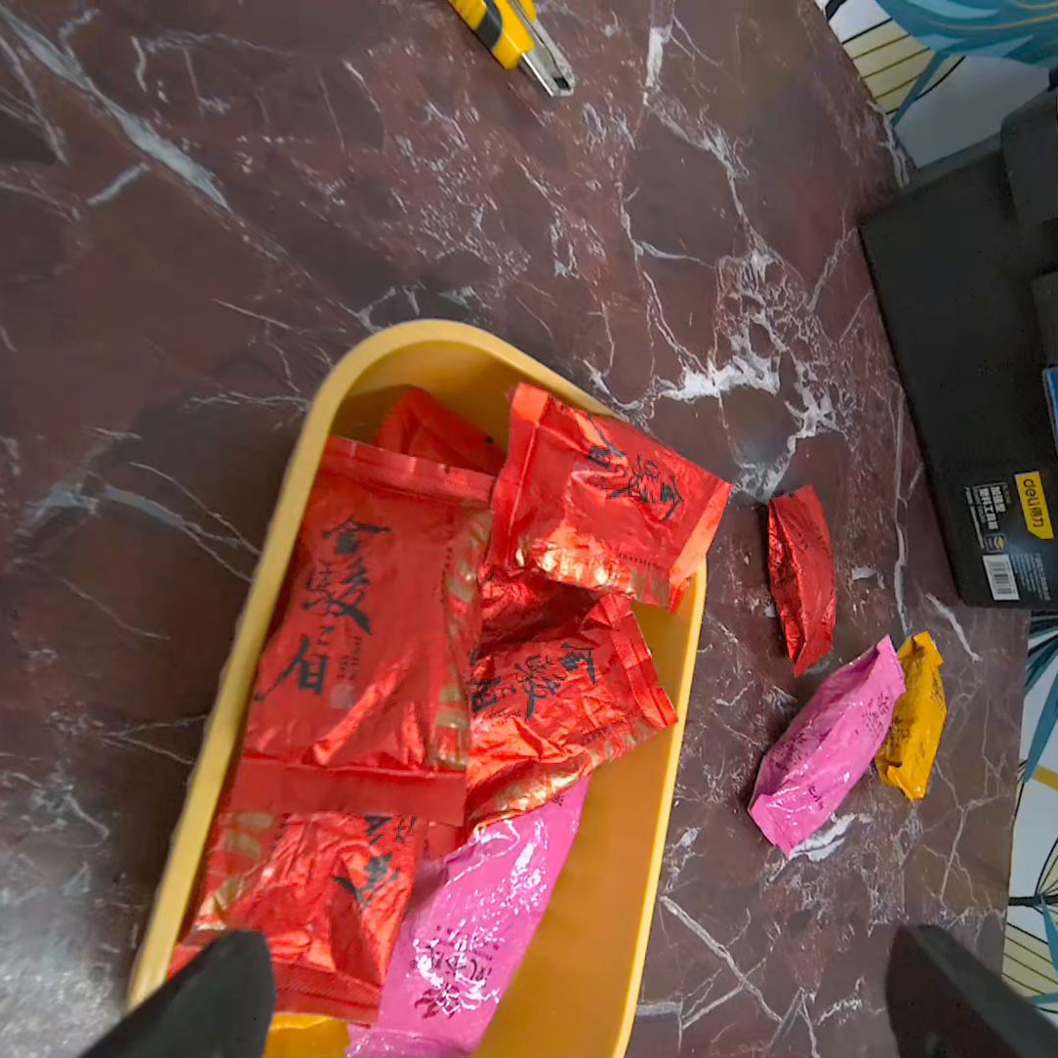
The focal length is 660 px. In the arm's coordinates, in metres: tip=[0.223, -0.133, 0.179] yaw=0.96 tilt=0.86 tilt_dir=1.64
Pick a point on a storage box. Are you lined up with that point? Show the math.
Storage box: at (641, 831)
Spot straight below the gripper: (339, 817)
Gap right in the image ≈ 0.125 m
Gap up in the image ≈ -0.033 m
Image right, in the arm's axes = (cos(yaw), sin(yaw)) = (cos(0.96), sin(0.96)) = (0.574, 0.819)
Image up, in the arm's axes = (-sin(yaw), cos(yaw)) = (-0.819, 0.574)
Move = gap right · image right + gap up · image up = 0.125 · (0.574, 0.819) + (-0.033) · (-0.819, 0.574) = (0.099, 0.083) m
New position = tip + move = (0.223, -0.133) + (0.099, 0.083) = (0.322, -0.050) m
Length of the move = √(0.099² + 0.083²) = 0.129 m
Lined up (within 0.02 m)? 0.129 ≥ 0.02, so no
